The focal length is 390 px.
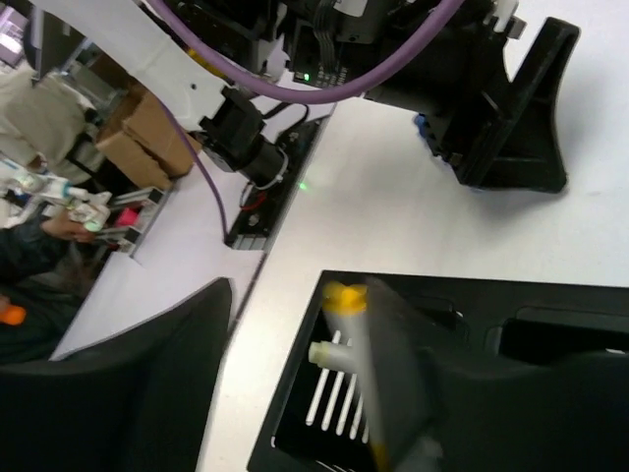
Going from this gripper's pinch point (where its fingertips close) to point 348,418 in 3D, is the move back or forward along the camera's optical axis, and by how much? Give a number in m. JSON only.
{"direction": "forward", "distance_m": 0.055}

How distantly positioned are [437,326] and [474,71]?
7.74 inches

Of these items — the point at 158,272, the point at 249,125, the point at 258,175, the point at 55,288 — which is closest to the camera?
the point at 249,125

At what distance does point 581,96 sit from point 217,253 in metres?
0.481

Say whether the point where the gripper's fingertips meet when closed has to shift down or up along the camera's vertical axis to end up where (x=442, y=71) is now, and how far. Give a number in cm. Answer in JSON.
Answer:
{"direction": "up", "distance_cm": 12.1}

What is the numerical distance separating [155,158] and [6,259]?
59.2cm

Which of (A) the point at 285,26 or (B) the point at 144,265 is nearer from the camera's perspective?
(A) the point at 285,26

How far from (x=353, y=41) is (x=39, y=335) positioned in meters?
1.227

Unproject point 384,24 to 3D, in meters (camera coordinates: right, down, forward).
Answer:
(0.037, -0.116, 0.203)

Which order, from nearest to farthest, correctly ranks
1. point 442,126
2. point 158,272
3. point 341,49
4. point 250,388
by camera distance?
point 341,49, point 442,126, point 250,388, point 158,272

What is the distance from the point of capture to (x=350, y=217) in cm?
43.1

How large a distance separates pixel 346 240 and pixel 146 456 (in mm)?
349

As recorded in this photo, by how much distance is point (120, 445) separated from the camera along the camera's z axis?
6.7 centimetres

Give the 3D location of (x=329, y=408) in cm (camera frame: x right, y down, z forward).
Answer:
(0.8, 8.7, 19.9)

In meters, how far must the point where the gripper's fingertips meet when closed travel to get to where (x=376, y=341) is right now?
0.041

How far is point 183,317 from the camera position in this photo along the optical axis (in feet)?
0.328

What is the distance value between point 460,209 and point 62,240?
41.83 inches

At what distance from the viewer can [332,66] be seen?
234mm

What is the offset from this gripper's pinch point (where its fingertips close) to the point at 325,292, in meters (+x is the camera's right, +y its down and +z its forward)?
(0.012, 0.011, 0.058)

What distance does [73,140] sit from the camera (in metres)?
2.013

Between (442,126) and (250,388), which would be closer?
(442,126)

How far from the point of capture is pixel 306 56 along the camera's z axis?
0.765 ft

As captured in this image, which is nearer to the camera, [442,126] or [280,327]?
[442,126]

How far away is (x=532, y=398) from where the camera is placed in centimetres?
4.2

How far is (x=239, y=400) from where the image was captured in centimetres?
39.8

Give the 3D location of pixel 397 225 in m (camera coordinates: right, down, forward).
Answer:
(0.081, -0.016, 0.378)

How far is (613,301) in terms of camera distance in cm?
12.0
